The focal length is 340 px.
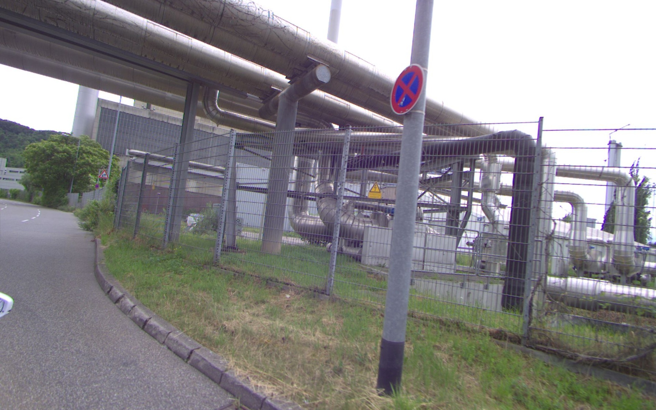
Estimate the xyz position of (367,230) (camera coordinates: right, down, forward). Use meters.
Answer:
(1.13, 0.46, 10.08)

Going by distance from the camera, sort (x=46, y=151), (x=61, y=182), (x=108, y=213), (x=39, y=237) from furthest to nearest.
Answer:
(x=61, y=182), (x=46, y=151), (x=108, y=213), (x=39, y=237)

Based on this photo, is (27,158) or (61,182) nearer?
(27,158)

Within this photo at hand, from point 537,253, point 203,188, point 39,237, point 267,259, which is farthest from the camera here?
point 39,237

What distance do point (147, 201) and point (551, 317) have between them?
48.9ft

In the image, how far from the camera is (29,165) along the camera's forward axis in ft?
195

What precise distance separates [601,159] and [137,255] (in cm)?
849

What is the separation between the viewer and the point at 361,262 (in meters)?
10.2

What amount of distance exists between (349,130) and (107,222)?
10.9m

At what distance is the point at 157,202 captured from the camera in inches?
341

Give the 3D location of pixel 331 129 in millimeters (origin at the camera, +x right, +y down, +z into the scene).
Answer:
(26, -1271, 5256)

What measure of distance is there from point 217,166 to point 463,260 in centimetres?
1670

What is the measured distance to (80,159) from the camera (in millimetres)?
55312

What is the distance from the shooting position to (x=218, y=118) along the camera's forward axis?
10.4 meters

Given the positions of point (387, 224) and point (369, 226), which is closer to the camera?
point (369, 226)

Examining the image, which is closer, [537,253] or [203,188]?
[537,253]

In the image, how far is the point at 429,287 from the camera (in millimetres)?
7817

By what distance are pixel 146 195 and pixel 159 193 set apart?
106 centimetres

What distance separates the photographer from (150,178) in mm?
9368

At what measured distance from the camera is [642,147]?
3.53 meters

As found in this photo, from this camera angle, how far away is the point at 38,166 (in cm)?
5398

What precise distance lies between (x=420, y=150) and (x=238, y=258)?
17.6 feet

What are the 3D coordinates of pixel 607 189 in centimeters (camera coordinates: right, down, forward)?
(295, -25, 358)
